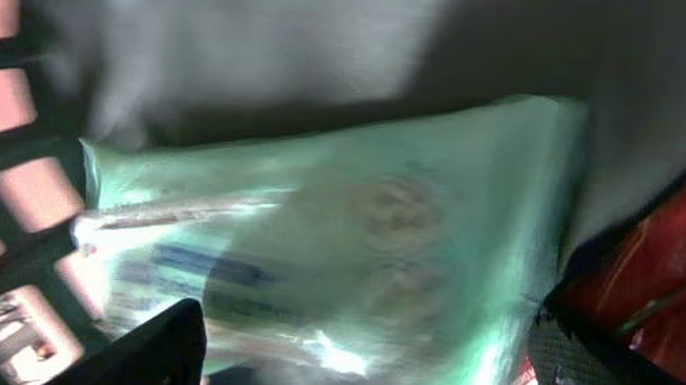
[request] Is the pointing axis of your fingers within 0.026 meters of the teal packet?
[reply] yes
[request] Give the along-axis distance from the fingertip plane to the teal packet.
[reply] 0.014 meters
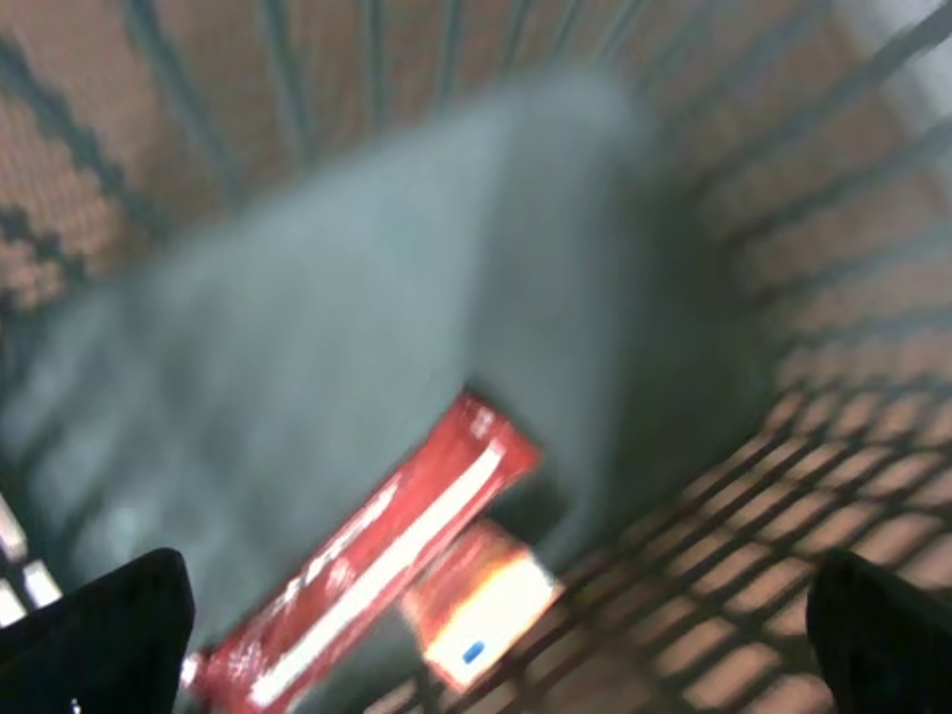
[request] Give the along-axis distance from the fingertip plane to the red packet at (x=250, y=677).
[reply] 0.119 meters
